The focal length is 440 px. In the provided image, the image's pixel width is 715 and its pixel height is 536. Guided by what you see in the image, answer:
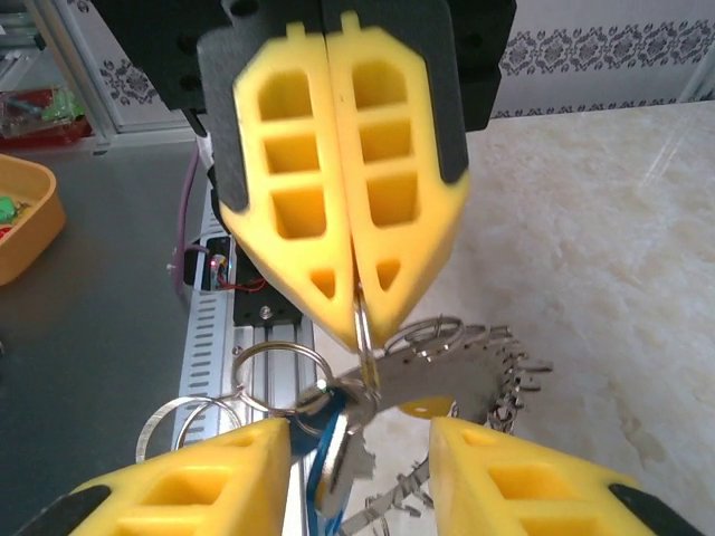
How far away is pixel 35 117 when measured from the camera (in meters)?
0.68

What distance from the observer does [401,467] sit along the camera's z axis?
366 mm

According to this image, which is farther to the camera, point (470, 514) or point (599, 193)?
point (599, 193)

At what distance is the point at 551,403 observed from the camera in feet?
1.31

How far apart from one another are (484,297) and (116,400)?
380mm

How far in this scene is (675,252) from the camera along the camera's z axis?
20.32 inches

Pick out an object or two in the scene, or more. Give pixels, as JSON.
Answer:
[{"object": "keyring", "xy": [453, 384]}, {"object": "orange bowl", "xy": [24, 212]}, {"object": "blue cap", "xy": [317, 478]}]

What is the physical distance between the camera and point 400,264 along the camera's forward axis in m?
0.09

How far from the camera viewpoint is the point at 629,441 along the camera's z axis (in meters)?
0.38

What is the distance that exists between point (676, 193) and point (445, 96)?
0.65 metres

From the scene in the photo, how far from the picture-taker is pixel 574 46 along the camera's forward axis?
2.306ft

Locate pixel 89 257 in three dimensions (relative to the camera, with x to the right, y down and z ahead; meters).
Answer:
(-0.318, -0.018, 0.517)

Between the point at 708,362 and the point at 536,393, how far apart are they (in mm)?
179

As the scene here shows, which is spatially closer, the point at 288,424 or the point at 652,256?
the point at 288,424

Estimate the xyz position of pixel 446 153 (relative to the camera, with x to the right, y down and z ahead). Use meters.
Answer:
(0.018, -0.024, 0.087)

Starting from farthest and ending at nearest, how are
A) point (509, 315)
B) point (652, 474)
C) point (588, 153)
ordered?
point (588, 153), point (509, 315), point (652, 474)

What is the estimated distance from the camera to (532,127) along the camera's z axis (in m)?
0.69

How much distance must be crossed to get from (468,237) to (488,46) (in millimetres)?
424
